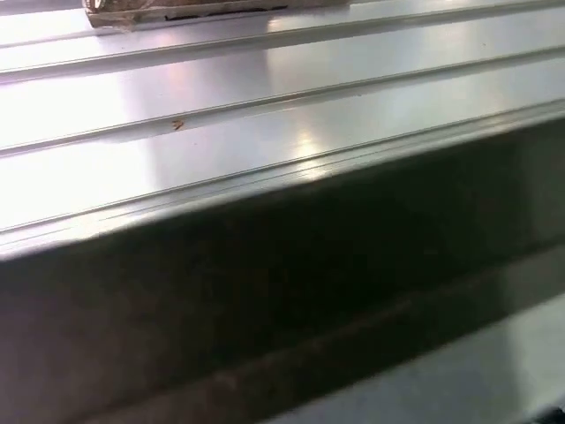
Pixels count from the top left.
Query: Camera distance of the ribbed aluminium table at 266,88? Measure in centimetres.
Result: The ribbed aluminium table at 266,88 sits about 20.6 cm away.
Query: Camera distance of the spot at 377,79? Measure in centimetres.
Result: The spot at 377,79 sits about 21.8 cm away.
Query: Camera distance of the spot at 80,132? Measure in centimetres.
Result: The spot at 80,132 sits about 17.8 cm away.
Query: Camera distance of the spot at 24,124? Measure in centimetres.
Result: The spot at 24,124 sits about 17.4 cm away.
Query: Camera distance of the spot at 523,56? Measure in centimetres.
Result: The spot at 523,56 sits about 24.8 cm away.
